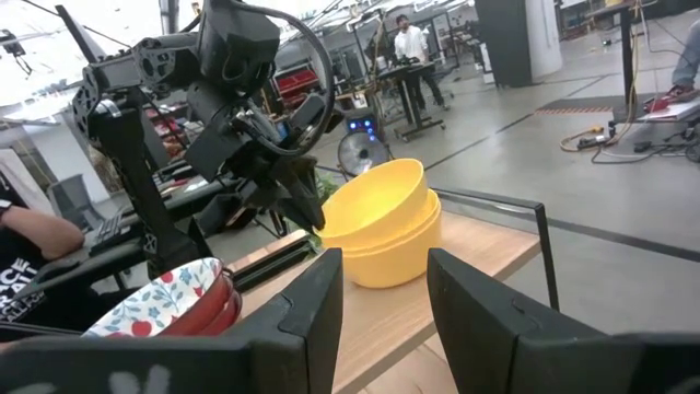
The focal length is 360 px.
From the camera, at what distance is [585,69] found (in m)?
4.696

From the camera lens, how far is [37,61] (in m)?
3.793

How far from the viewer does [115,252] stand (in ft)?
3.561

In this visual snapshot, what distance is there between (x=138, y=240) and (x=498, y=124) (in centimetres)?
379.1

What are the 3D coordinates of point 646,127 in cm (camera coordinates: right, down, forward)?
(227.7, -54.2, 270.0)

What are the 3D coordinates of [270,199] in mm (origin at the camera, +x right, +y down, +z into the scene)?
(-81, 2, 356)

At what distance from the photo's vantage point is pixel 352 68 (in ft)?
14.823

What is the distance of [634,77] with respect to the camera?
2.662 metres

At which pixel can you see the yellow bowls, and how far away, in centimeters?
(382, 228), 30.0 centimeters

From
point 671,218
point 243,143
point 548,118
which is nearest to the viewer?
point 243,143

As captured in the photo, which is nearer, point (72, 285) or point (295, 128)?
point (295, 128)

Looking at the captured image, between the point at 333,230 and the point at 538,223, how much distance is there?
19.3 centimetres

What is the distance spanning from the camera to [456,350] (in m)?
0.083

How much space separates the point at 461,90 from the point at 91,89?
5.589 meters

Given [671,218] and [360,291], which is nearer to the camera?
[360,291]

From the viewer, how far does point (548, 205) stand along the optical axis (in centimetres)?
221.1

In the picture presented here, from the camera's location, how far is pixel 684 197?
1.846 meters

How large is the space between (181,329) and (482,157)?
333.8 cm
